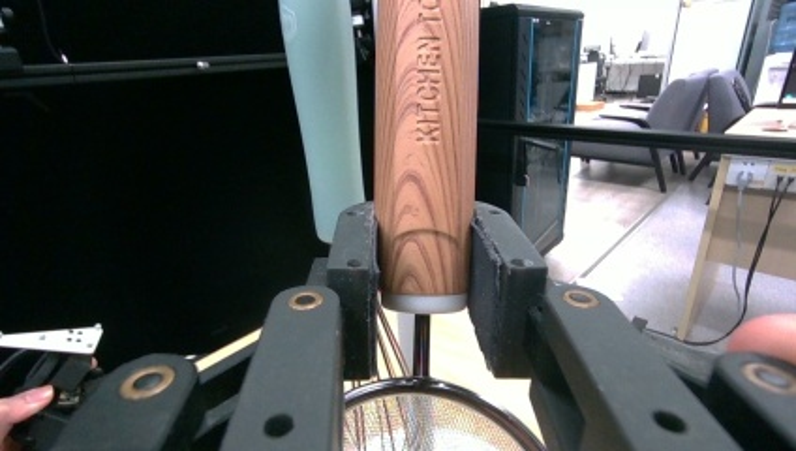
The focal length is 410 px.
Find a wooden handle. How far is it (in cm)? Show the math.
Location: (427, 38)
Opposite edges: (376, 156), (474, 157)
Size in pixels = √((474 − 376)² + (157 − 156)²) = 98 px
Real size ≈ 2.3 cm
Distance = focal length × real size / size in pixels = 410 × 2.3 / 98 = 9.6 cm
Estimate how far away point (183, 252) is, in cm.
117.8
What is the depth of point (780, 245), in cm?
117.2
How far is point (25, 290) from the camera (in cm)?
95.8
